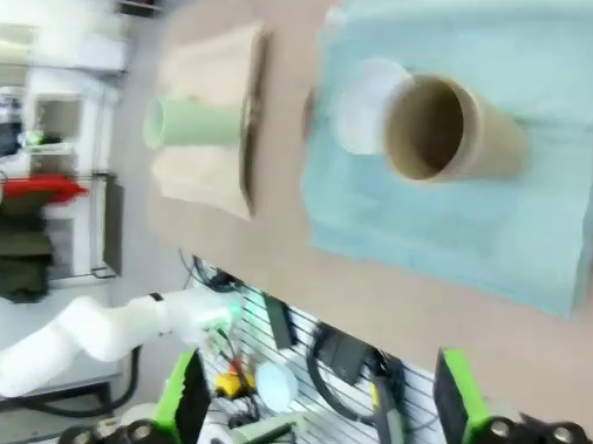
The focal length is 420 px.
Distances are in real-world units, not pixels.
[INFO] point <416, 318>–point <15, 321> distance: 427.6 centimetres
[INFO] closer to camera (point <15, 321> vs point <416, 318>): point <416, 318>
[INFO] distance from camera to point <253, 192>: 74.9 centimetres
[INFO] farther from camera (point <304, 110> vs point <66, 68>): point <66, 68>
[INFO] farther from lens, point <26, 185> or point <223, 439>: point <26, 185>
